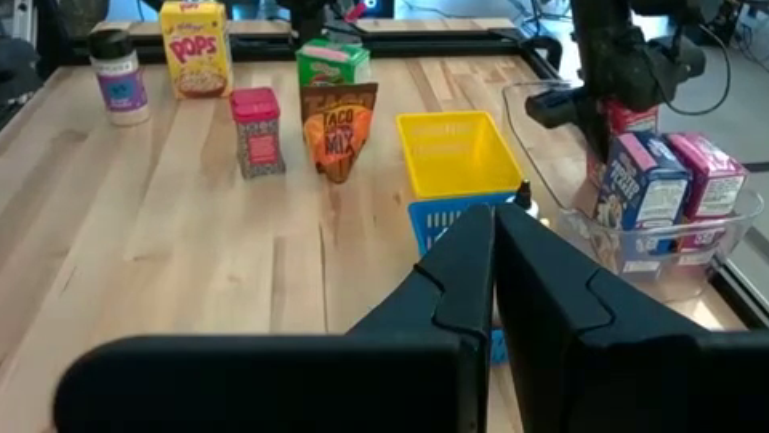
<question>Tell me the width of the brown taco-mix pouch seen at [337, 106] in the real world.</question>
<answer>Around 68 mm, I'd say.</answer>
<question>What's the straight distance from the brown taco-mix pouch seen at [337, 106] over to the blue carton seen at [646, 177]?</question>
<answer>~311 mm</answer>
<question>I need to know which of the blue carton seen at [646, 177] and the brown taco-mix pouch seen at [337, 106] is farther from the camera.</question>
<answer>The brown taco-mix pouch.</answer>
